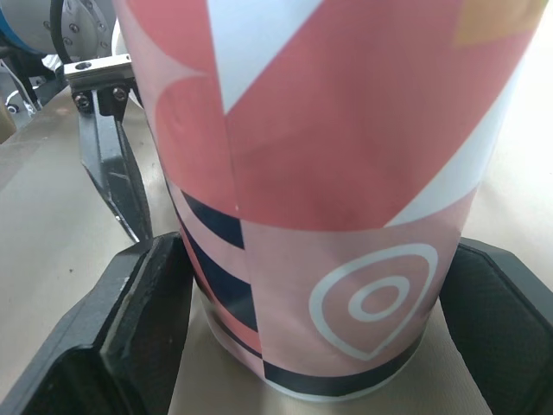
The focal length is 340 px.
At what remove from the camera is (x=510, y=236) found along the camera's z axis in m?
0.116

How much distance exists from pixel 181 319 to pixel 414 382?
5.9 cm

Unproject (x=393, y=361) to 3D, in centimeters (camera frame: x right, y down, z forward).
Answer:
(2.6, 3.5, 7.7)

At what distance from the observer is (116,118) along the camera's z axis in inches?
4.86

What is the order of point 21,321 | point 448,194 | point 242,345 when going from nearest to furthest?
point 448,194 < point 242,345 < point 21,321

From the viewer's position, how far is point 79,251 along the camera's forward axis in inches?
4.60

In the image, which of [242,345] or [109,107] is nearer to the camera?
[242,345]

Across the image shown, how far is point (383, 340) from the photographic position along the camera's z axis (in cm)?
6.8

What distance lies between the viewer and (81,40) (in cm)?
21.5

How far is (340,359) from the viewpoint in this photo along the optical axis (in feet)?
0.226

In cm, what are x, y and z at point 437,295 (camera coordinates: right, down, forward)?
(3.4, 1.9, 7.3)

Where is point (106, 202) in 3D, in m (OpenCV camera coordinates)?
(-0.050, -0.002, 0.099)

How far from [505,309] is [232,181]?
5.8 centimetres

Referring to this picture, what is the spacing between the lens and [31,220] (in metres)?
0.129

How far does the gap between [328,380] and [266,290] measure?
3.1 cm

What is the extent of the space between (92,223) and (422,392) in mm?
122

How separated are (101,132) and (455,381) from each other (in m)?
0.129

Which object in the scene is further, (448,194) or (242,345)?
(242,345)

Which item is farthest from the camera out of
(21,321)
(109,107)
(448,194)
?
(109,107)

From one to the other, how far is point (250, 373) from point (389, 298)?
0.044 meters

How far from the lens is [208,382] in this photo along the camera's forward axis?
0.273 ft

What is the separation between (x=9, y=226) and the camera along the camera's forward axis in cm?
12.6

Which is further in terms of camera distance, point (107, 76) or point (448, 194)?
point (107, 76)
